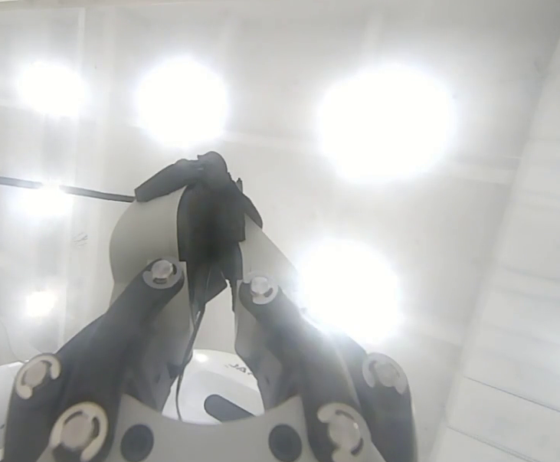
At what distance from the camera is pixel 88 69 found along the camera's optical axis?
303.7 centimetres

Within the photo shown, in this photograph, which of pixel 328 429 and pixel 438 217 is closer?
pixel 328 429

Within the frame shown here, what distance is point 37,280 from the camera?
407.8 cm

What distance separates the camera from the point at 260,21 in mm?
2615

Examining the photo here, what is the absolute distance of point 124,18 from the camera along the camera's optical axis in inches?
115.12

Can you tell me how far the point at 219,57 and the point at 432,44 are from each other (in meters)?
1.553

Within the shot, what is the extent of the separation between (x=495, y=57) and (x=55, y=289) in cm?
486.0

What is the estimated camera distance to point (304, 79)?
8.438 ft

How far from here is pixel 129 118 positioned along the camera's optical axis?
305.2cm

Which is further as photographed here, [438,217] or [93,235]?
[93,235]

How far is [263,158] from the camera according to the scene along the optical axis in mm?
2782

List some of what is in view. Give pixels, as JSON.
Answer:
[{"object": "thin strap", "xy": [52, 186]}]

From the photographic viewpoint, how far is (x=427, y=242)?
2614 millimetres

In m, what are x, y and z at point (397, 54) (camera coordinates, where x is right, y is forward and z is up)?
(0.752, 2.348, 1.190)

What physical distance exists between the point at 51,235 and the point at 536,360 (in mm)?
4683

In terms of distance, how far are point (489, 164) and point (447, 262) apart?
2.235 ft

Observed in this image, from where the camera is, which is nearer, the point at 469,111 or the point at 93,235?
the point at 469,111

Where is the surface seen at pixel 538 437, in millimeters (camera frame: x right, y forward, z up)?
(1406, 2361, -1142)
